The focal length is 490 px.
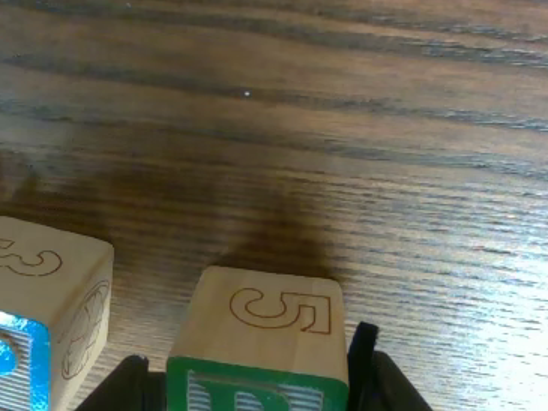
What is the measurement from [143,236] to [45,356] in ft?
0.108

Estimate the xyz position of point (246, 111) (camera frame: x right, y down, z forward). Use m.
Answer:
(-0.005, -0.018, 0.093)

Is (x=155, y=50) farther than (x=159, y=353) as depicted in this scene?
No

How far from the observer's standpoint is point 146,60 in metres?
0.091

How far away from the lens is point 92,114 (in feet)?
0.313

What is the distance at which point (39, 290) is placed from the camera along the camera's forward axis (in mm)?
86

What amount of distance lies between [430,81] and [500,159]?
0.78 inches

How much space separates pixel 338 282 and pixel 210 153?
0.038 metres

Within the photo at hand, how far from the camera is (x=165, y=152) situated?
0.098 m

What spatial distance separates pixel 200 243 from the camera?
0.346 feet

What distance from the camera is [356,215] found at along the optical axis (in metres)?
0.100

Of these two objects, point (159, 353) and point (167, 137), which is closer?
point (167, 137)

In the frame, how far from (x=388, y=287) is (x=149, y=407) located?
0.177 ft

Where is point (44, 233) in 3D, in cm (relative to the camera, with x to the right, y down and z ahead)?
(-5.1, 0.6, 10.3)

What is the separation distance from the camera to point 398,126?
92 millimetres

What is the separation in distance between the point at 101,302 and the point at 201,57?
5.6 centimetres

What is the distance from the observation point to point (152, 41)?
8.9 cm

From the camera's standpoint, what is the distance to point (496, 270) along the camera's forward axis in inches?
4.03

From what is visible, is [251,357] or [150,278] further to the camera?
[150,278]

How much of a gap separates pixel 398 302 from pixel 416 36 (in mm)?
54

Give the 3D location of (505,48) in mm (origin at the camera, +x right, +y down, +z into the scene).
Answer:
(39, -26, 86)
